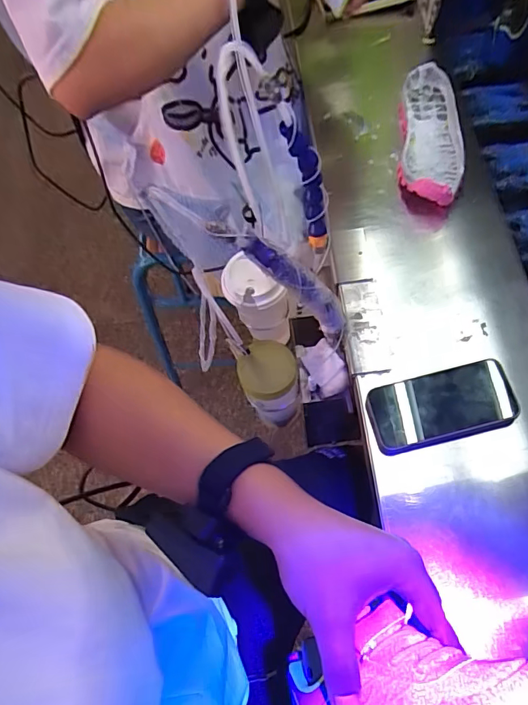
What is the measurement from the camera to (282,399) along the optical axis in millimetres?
611

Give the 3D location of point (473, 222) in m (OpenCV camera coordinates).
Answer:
(0.305, -0.177, 0.650)

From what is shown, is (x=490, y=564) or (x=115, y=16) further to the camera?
(x=115, y=16)

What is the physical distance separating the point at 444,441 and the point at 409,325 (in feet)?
0.519

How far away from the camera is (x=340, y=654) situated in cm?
22.5

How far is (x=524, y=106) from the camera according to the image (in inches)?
32.39

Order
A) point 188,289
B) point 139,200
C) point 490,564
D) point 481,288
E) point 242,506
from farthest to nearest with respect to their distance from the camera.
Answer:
1. point 188,289
2. point 139,200
3. point 481,288
4. point 490,564
5. point 242,506

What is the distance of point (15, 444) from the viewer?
0.979 feet

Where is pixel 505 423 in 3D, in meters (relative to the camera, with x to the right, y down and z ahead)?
(0.272, 0.079, 0.455)

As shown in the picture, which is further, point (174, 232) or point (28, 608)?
point (174, 232)

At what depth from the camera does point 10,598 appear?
230mm

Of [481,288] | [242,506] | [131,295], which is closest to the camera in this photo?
[242,506]

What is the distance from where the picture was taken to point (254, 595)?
488mm

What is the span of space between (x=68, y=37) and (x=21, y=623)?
573mm

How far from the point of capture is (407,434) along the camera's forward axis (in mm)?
464

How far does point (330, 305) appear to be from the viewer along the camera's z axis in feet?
1.727

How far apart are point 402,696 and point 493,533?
287 mm

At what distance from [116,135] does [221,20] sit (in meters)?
0.313

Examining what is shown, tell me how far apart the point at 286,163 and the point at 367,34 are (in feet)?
1.131

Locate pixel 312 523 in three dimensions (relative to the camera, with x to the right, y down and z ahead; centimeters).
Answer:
(3.2, 11.2, 27.2)

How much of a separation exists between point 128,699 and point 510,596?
38.7 centimetres

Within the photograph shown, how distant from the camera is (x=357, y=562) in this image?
0.806 ft
